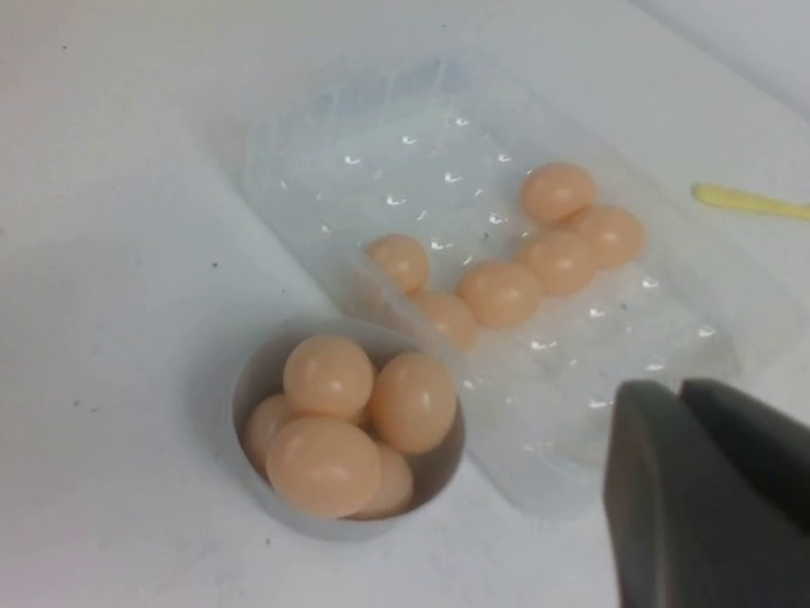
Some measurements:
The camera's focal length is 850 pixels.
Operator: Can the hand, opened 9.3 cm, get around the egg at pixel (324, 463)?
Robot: yes
